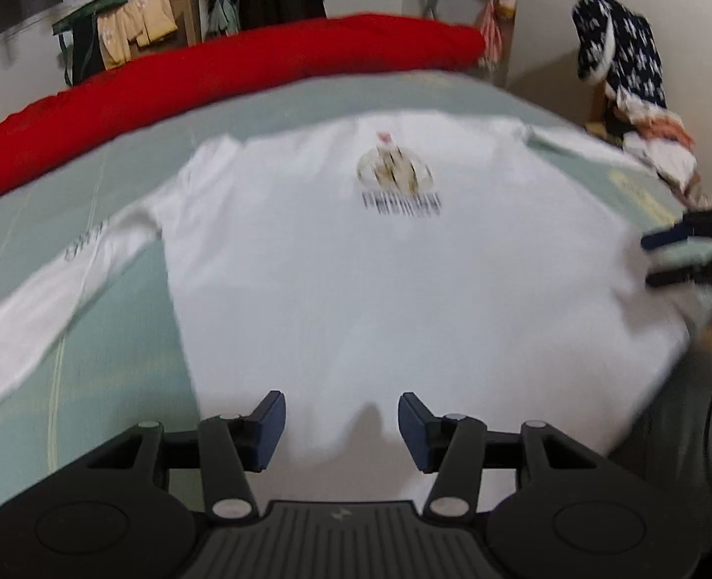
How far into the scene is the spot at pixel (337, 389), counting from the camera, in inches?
7.9 in.
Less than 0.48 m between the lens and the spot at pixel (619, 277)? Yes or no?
Yes.
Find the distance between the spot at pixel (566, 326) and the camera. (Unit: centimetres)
23.4 cm.
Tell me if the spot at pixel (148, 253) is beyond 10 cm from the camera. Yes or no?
Yes.
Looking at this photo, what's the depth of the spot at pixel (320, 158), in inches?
14.1 in.
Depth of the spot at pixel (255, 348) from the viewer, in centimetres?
21.6 cm.
